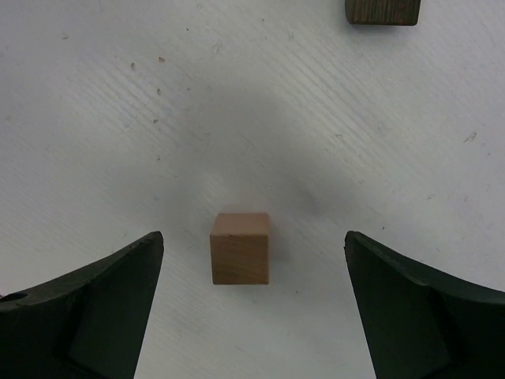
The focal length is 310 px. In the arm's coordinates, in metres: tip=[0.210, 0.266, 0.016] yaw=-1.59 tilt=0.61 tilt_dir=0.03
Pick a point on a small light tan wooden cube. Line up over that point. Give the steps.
Small light tan wooden cube: pixel (241, 247)
Spot straight below the gripper: (256, 230)
Gap right in the picture ≈ -0.008 m
Gap up in the picture ≈ -0.008 m
Picture right, in the arm's axes = (cos(yaw), sin(yaw)) = (cos(-1.59), sin(-1.59)) = (-0.019, -1.000)
Picture up, in the arm's axes = (-sin(yaw), cos(yaw)) = (1.000, -0.019)
Move = gap right · picture right + gap up · picture up = -0.008 · (-0.019, -1.000) + (-0.008) · (1.000, -0.019) = (-0.008, 0.008) m
Goal = tip + move = (0.210, 0.266) + (-0.008, 0.008) = (0.202, 0.274) m
Distance to move = √((-0.008)² + 0.008²) = 0.011 m
Lined up before moving (within 0.02 m)? 0.011 < 0.02, so yes
